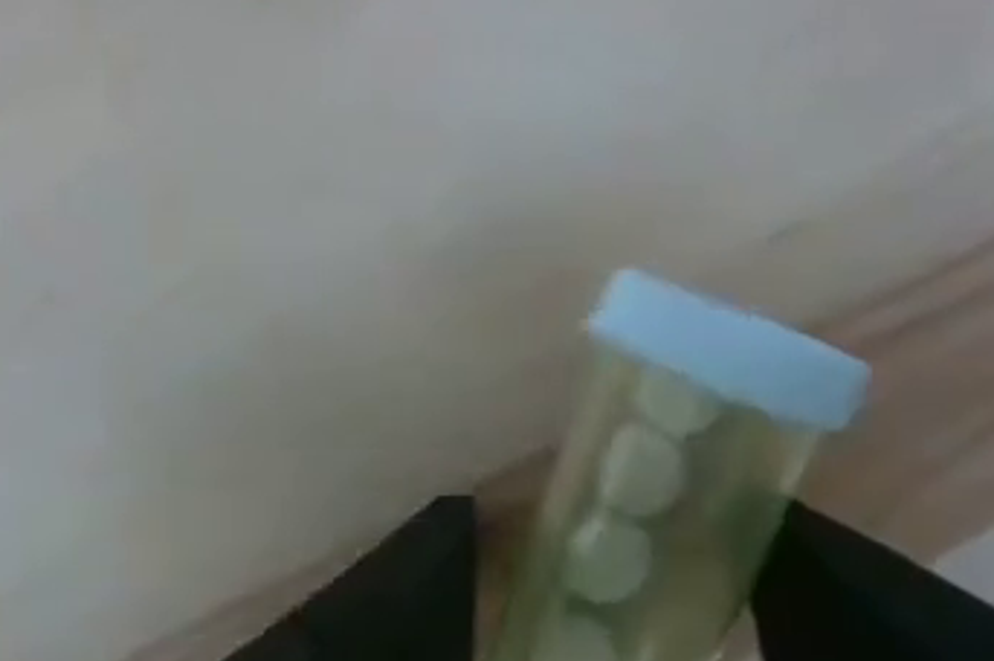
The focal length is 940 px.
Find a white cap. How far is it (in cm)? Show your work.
Position in the image: (766, 366)
Edges: (600, 300), (858, 404)
Apparent size = sqrt((858 - 600)^2 + (404 - 300)^2) = 278 px
True size ≈ 2.7 cm
Distance from the camera = focal length * true size / apparent size = 940 * 2.7 / 278 = 9.1 cm
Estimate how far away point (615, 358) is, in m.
0.09
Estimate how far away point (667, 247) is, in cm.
10.4
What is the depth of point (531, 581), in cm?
10.0
